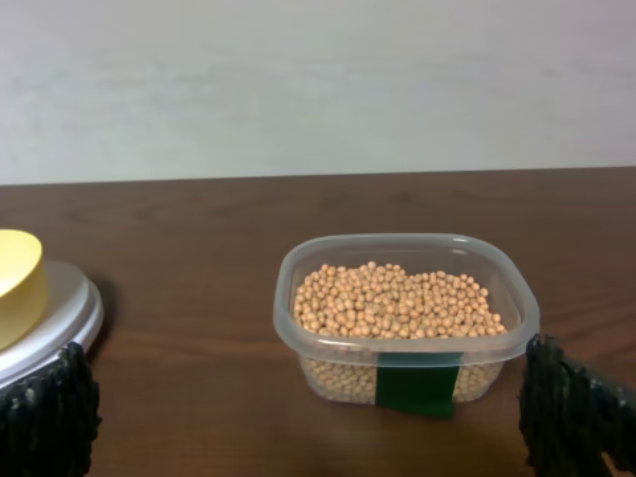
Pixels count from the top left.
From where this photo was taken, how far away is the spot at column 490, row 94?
About 0.551 metres.
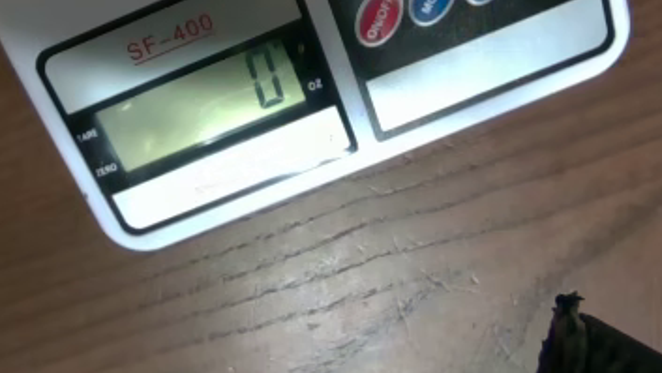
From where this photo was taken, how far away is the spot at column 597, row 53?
About 0.167 metres.
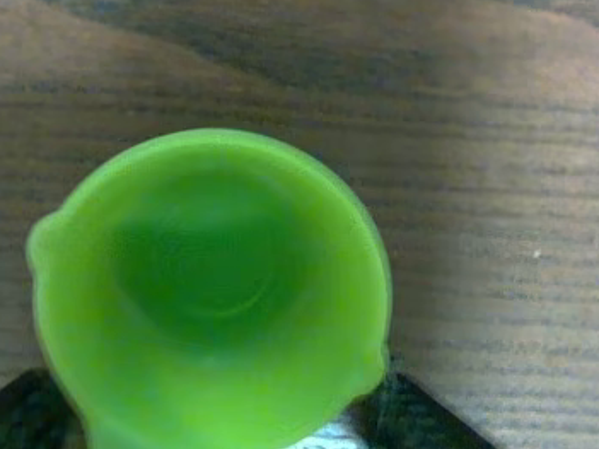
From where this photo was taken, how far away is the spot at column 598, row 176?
About 0.105 metres.
